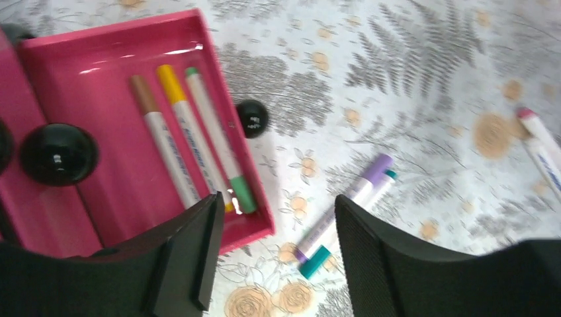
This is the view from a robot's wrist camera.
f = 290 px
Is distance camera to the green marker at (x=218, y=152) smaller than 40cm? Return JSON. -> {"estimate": true}
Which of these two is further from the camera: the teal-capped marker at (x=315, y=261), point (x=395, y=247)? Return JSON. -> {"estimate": "teal-capped marker at (x=315, y=261)"}
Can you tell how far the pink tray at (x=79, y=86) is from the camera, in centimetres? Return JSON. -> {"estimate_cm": 21.2}
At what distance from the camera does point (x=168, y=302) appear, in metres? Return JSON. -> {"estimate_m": 0.078}
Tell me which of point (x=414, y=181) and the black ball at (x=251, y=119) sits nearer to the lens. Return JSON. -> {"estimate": "black ball at (x=251, y=119)"}
